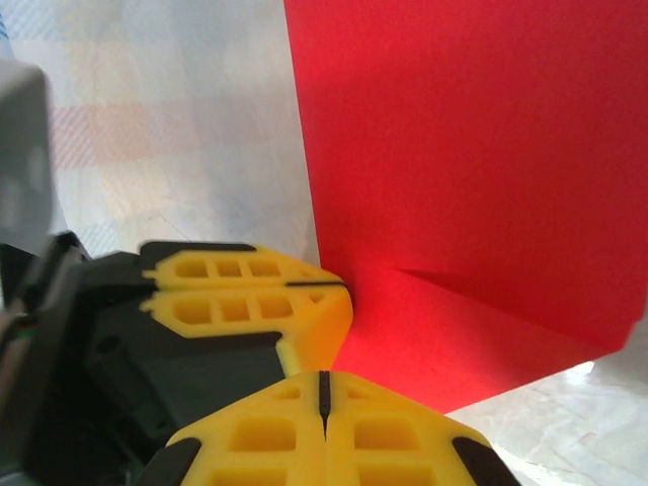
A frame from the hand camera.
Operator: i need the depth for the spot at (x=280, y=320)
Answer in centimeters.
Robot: 11.4 cm or so.
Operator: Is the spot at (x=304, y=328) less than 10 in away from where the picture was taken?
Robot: yes
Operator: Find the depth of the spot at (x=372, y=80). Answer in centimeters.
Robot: Approximately 10.9 cm.
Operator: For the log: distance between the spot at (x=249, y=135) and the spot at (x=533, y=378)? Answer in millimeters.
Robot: ~128 mm
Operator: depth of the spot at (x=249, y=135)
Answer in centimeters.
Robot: That's 16.0 cm.
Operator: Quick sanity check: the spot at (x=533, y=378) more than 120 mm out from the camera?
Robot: no
